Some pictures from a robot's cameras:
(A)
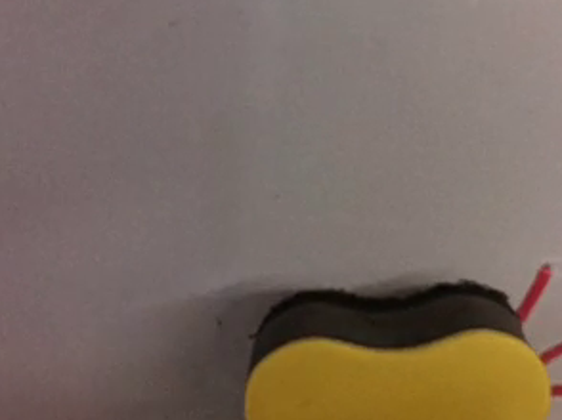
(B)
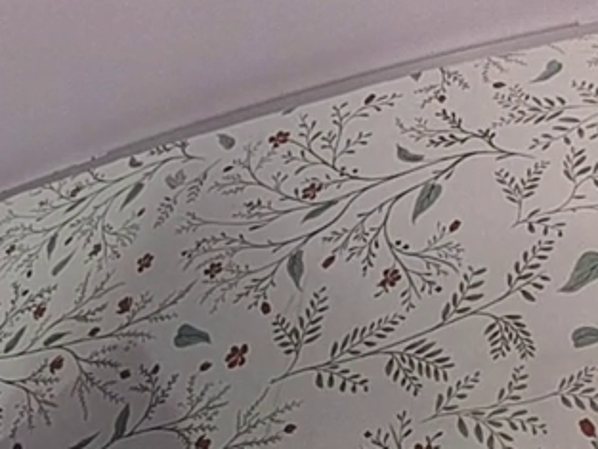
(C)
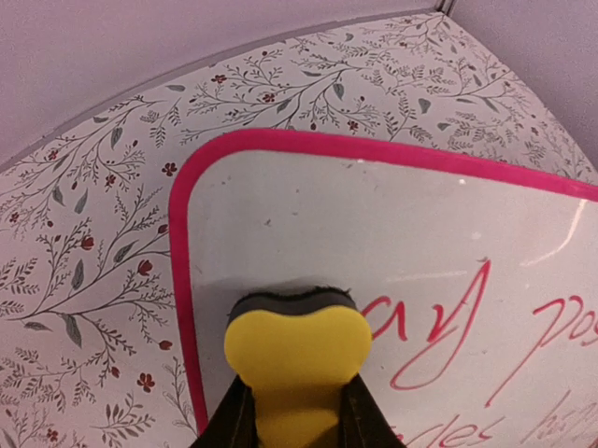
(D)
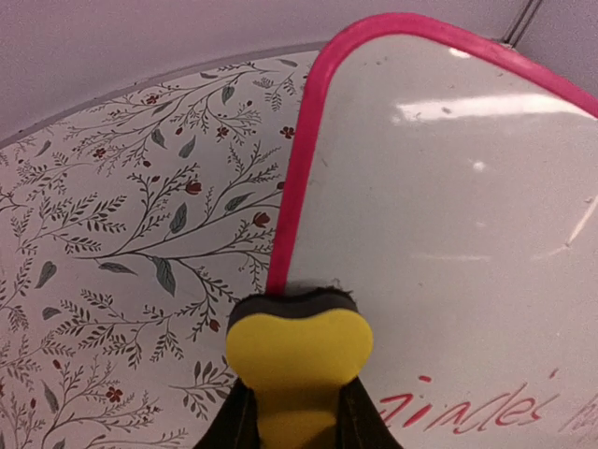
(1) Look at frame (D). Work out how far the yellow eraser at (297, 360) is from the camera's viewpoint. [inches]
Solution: It's about 3.0 inches away.
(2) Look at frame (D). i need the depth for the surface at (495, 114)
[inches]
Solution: About 2.7 inches from the camera.
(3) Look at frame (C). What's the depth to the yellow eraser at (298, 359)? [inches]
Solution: Depth: 3.0 inches.
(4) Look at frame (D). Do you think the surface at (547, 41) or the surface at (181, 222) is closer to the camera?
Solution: The surface at (181, 222) is closer to the camera.
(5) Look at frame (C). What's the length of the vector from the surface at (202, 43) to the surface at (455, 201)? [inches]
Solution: 16.7 inches or so.
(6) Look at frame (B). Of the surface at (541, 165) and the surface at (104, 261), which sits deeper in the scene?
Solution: The surface at (104, 261) is farther.
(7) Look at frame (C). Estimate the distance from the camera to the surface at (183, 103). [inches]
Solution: It's about 14.0 inches away.
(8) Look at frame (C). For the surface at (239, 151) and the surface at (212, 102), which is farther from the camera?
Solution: The surface at (212, 102), by depth.
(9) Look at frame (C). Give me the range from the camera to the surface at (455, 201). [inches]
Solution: Depth: 3.2 inches.
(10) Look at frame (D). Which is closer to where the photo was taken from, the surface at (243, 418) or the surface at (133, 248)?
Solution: The surface at (243, 418), I think.
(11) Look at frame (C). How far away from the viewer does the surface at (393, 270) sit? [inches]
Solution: I'd say 3.5 inches.
